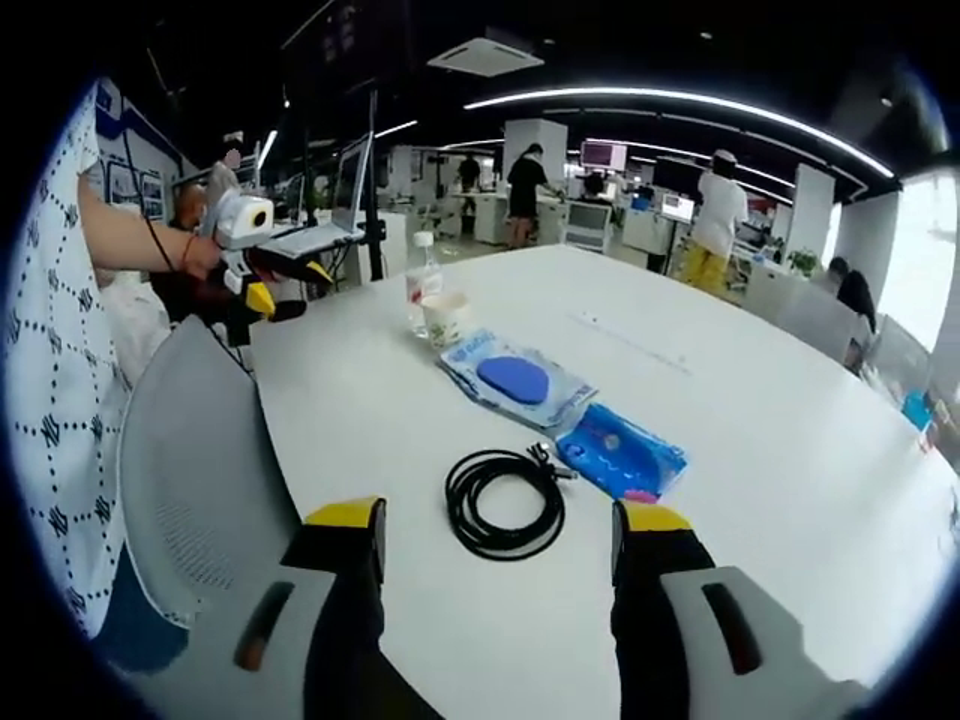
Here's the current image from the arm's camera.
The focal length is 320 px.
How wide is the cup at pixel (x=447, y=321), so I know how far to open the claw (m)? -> The cup at pixel (x=447, y=321): about 0.068 meters.
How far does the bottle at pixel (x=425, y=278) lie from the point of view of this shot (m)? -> I'd estimate 0.478 meters.
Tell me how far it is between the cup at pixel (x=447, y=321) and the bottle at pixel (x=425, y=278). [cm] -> Best guess: 8.6 centimeters.
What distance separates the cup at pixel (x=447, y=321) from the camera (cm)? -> 45.9 centimeters from the camera.
